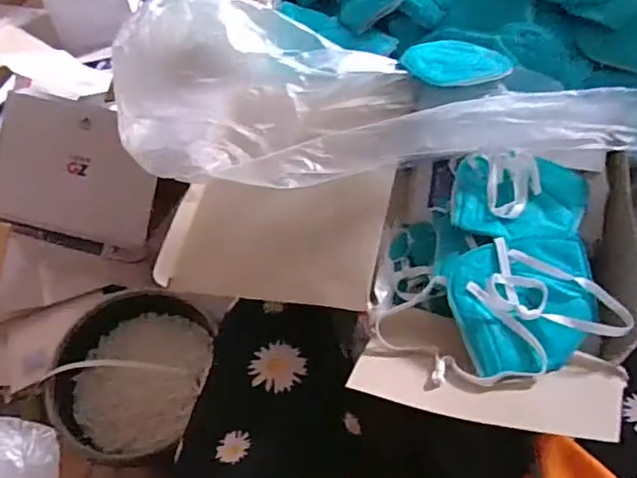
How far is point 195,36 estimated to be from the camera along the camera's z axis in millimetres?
490

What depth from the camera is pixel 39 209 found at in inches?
36.77

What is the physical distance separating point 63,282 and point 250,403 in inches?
25.61

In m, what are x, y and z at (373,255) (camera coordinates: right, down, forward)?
(0.046, 0.013, 0.481)

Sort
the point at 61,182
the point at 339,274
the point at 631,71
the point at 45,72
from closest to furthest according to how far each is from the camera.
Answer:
the point at 339,274 → the point at 631,71 → the point at 61,182 → the point at 45,72

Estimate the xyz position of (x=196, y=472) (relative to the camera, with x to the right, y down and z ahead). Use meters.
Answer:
(-0.106, 0.202, 0.499)

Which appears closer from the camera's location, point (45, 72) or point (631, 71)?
point (631, 71)

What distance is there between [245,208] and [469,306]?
0.227 meters

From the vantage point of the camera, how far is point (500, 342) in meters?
0.423

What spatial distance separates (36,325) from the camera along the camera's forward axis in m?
1.012

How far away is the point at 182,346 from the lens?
852 mm

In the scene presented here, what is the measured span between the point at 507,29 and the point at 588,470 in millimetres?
449

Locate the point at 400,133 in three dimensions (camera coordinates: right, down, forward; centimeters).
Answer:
(7.5, -9.7, 52.5)

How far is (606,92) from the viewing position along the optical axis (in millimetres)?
510

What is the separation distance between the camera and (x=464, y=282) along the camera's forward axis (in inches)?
17.64

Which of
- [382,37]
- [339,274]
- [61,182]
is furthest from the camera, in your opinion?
[61,182]

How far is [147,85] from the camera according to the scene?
0.520 metres

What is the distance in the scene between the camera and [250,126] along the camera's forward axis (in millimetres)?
514

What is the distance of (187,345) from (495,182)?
539mm

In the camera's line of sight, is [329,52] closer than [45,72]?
Yes

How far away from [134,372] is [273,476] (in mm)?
389

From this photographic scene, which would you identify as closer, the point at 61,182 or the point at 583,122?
the point at 583,122

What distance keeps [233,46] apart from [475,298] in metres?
0.283
